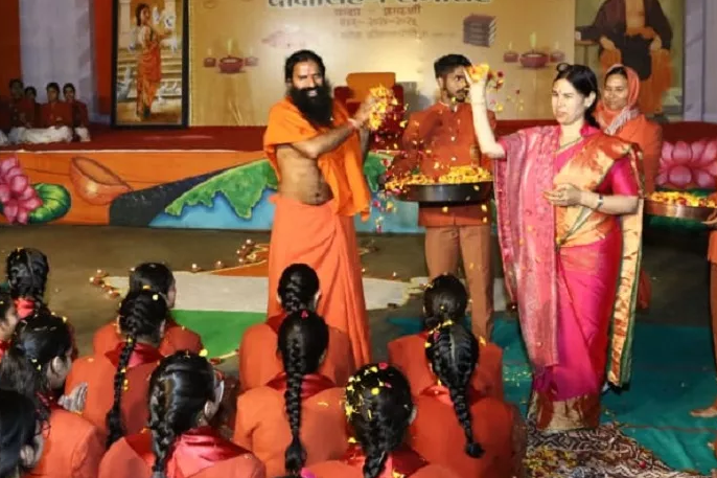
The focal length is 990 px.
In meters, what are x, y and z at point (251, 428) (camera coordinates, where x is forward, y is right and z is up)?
(2.96, -0.32, -0.56)

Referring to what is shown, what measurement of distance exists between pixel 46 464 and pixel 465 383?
1.19 meters

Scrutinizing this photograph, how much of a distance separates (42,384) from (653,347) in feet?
12.1

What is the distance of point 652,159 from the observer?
19.5 ft

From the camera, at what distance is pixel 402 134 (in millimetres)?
5517

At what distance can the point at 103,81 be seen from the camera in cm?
1303

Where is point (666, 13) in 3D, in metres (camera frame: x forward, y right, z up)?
(11.57, 3.51, 2.60)

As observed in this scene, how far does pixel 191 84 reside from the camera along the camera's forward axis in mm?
12576

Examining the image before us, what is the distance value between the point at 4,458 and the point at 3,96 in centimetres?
1180

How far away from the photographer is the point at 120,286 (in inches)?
280

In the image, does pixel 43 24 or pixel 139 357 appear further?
pixel 43 24

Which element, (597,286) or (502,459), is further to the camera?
(597,286)

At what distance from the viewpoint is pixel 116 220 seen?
9.52 metres

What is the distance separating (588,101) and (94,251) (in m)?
5.37

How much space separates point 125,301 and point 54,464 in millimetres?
664

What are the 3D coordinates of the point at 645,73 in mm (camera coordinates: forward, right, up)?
(11625, 3284, 1908)

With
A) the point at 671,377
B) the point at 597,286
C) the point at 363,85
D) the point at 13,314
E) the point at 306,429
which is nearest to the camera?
the point at 306,429

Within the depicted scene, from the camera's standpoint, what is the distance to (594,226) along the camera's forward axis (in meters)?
4.20

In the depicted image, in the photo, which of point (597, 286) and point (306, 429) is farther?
point (597, 286)

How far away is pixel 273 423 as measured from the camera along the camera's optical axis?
2.92 meters

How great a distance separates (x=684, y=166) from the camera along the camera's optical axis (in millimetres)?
9171

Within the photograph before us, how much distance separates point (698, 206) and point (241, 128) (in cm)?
877

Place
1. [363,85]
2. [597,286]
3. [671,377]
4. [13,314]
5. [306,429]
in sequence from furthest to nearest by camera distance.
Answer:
[363,85] → [671,377] → [597,286] → [13,314] → [306,429]
